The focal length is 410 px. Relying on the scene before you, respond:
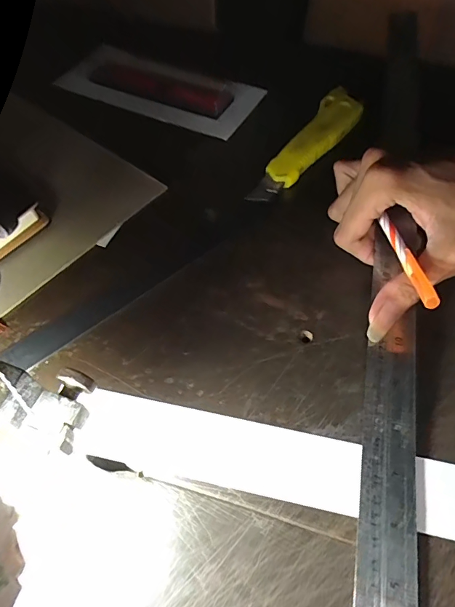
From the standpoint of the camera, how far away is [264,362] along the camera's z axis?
0.263 meters

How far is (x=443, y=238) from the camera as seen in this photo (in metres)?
0.247

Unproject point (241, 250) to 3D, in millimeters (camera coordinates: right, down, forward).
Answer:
(11, -42, 320)

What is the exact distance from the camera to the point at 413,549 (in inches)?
7.98

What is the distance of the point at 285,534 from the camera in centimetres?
21.0

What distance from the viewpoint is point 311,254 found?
1.031 ft

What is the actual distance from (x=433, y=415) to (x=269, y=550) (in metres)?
0.121

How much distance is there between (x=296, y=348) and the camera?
26.7 cm

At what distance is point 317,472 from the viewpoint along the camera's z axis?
227mm

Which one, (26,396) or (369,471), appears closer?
(26,396)

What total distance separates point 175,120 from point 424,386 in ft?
1.089

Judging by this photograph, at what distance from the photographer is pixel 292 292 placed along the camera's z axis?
294 millimetres

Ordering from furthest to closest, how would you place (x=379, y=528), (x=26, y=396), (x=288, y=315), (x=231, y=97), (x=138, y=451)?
(x=231, y=97) → (x=288, y=315) → (x=138, y=451) → (x=379, y=528) → (x=26, y=396)

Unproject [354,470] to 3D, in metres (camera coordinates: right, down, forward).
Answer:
(0.070, 0.091, 0.225)

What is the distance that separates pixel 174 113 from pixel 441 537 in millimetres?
407

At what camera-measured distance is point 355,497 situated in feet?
0.716

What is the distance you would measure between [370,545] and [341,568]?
0.061ft

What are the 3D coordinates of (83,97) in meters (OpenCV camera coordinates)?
(-0.151, -0.216, 0.433)

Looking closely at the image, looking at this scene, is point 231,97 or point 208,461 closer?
point 208,461

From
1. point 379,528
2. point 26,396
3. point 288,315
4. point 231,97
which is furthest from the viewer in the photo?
point 231,97

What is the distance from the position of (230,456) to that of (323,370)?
7.8cm

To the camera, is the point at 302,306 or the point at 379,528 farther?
the point at 302,306

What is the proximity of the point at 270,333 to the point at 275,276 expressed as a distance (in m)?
0.050
